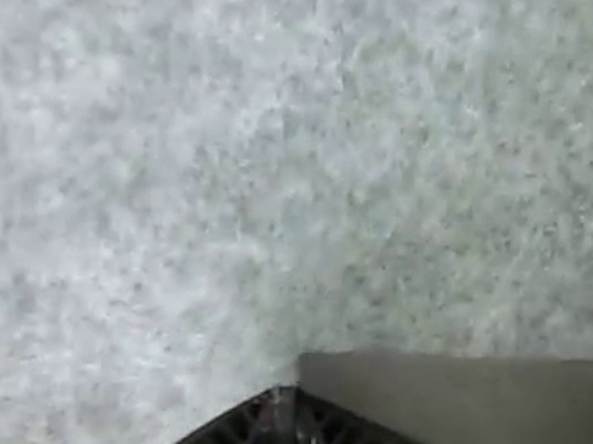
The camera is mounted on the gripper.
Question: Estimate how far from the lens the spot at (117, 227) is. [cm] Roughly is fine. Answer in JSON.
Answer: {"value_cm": 12}

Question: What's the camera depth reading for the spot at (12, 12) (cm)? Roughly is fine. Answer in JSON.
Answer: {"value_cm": 11}

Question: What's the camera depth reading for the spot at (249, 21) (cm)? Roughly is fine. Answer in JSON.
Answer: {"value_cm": 11}

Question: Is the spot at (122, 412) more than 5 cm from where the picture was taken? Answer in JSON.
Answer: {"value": true}

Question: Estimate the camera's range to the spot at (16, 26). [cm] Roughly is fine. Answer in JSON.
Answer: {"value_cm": 11}

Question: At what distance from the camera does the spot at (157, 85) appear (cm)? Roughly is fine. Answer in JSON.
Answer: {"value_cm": 11}

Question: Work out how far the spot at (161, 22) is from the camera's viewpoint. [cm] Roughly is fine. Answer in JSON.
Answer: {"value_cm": 11}

